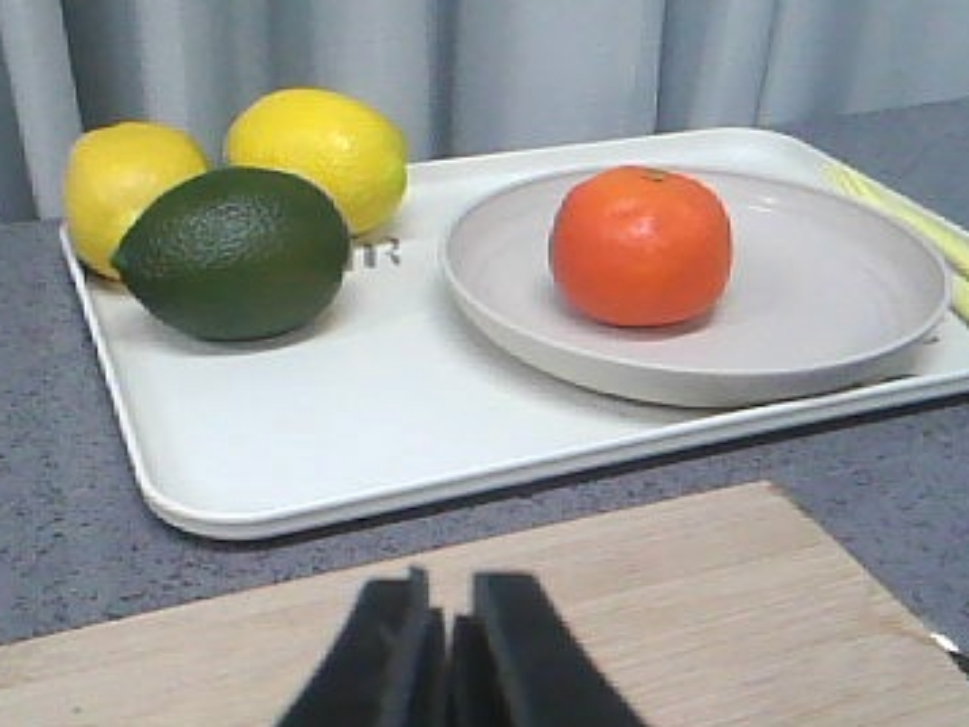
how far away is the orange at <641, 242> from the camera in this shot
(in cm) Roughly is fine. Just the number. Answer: 49
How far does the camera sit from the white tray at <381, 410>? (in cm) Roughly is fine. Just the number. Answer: 47
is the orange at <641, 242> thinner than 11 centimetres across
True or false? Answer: True.
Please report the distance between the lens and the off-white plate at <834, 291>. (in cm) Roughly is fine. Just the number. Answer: 56
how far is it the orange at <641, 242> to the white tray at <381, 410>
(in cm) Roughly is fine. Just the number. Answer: 11
